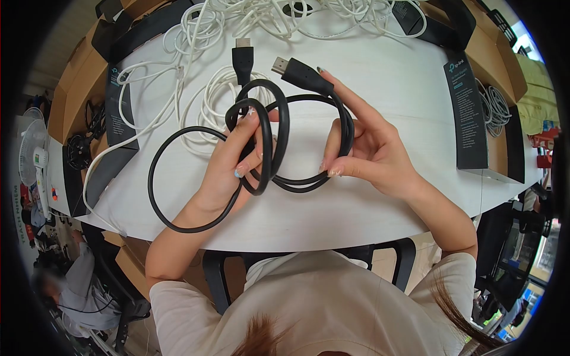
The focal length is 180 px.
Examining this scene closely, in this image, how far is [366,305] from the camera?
170mm

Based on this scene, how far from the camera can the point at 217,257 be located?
40.3cm

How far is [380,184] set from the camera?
15.7cm

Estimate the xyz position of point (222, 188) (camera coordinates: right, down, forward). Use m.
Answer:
(-0.063, 0.011, 0.166)

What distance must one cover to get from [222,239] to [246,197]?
0.338 feet

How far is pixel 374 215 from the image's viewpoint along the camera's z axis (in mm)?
240

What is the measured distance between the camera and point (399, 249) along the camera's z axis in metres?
0.396

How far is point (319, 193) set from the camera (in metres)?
0.238

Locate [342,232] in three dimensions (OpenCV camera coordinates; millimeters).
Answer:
(78, 80, 243)

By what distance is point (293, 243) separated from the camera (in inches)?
9.72

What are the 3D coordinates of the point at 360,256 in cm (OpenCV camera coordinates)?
(19.4, 21.1, 42.4)

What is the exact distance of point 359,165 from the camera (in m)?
0.149

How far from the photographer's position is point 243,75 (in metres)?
0.147
